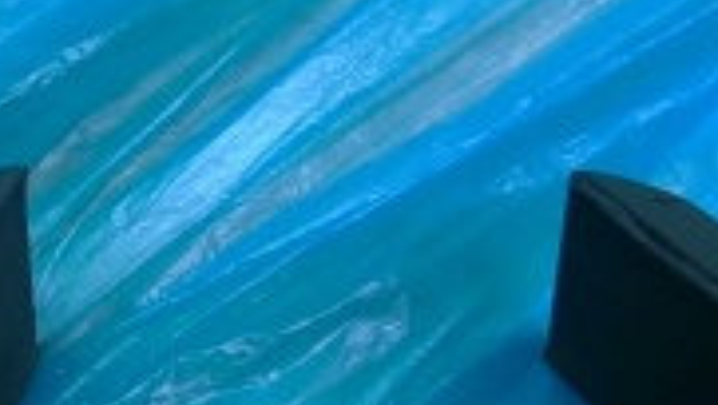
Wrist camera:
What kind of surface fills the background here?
It is a glossy, creased blue surface that looks like plastic film.
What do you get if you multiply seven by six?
42
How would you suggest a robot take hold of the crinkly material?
Pinch a fold gently, without tearing it.
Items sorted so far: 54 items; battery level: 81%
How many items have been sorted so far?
54 items
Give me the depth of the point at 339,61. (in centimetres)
16 cm
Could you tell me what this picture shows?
A close-up of shiny, wrinkled blue plastic-like material, with two dark gripper fingers at the left and right edges.
